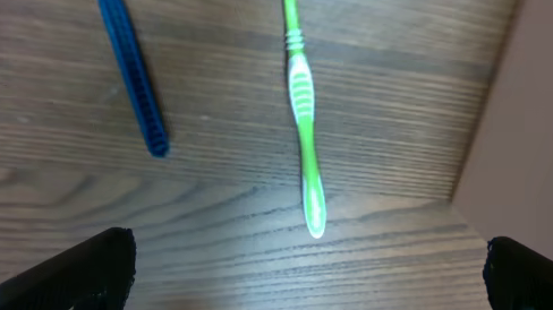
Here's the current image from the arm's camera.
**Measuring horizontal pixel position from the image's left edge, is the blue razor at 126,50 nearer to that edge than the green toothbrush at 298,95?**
Yes.

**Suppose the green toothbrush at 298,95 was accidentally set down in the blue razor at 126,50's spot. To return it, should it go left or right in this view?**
Right.

